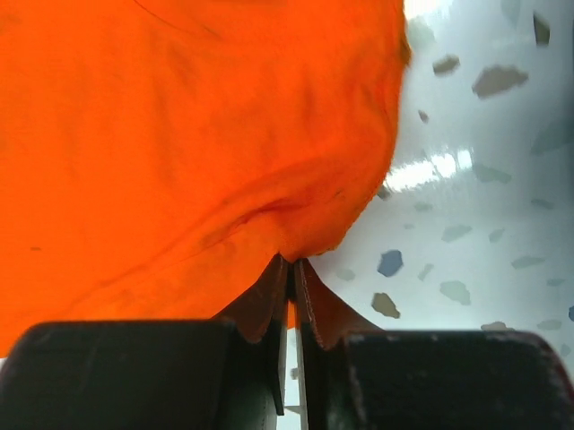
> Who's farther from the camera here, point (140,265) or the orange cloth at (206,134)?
Point (140,265)
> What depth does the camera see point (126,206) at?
183 mm
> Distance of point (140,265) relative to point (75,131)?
76 mm
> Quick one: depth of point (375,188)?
161 mm
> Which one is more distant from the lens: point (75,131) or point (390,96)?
Point (75,131)
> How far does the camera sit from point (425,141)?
157 mm
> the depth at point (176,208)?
179 mm
